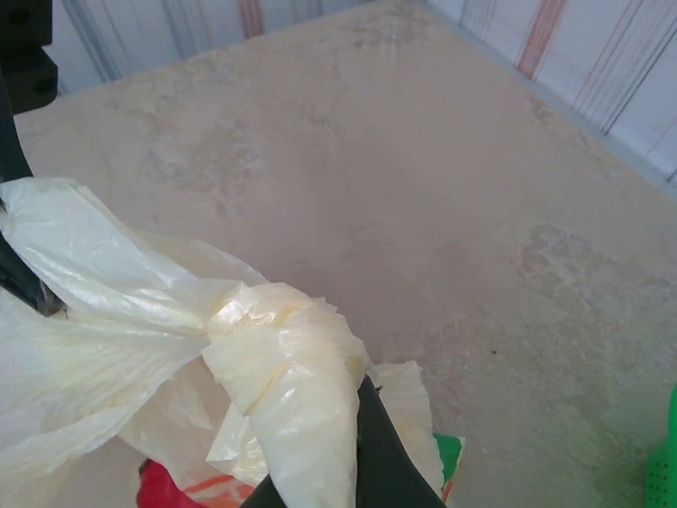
Compute the depth of the point at [538, 494] in camera coordinates.
Options: 19.5 centimeters | 65.9 centimeters | 29.2 centimeters | 43.9 centimeters
29.2 centimeters
Compare the depth of the point at [553, 435] and the point at [460, 94]; which is closer to the camera?
Options: the point at [460, 94] | the point at [553, 435]
the point at [553, 435]
the camera and the point at [149, 210] less than 100 centimeters apart?
Options: No | Yes
Yes
